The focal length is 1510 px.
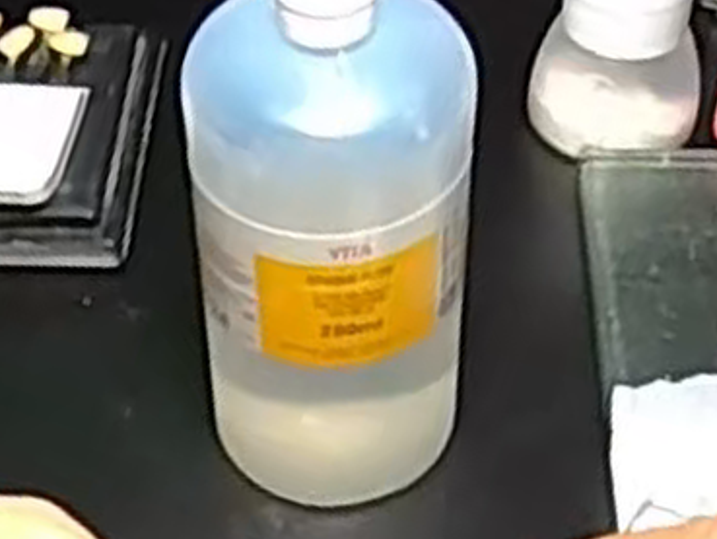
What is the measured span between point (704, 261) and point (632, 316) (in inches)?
1.13

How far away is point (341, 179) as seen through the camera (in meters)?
0.296

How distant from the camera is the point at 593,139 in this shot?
0.446m

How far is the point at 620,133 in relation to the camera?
0.447 meters

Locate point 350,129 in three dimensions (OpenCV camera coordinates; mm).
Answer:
(-2, -27, 293)

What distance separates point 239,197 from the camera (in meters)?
0.301

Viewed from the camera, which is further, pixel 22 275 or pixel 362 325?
pixel 22 275

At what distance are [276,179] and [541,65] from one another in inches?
7.16

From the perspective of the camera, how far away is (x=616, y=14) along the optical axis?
16.81 inches

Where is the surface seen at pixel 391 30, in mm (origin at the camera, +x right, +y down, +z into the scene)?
(7, -48, 299)

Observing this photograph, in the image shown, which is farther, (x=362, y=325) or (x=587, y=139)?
(x=587, y=139)

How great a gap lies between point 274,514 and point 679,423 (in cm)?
9.9

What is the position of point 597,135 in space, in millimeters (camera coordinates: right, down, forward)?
(70, -40, 446)

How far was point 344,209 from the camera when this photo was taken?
0.299 meters

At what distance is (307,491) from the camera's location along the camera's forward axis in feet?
1.219

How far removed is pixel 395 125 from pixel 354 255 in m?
0.029

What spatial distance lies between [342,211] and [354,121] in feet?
0.060

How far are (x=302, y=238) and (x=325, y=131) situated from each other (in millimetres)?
23

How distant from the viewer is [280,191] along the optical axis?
29.7 centimetres

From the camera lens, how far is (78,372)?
397mm
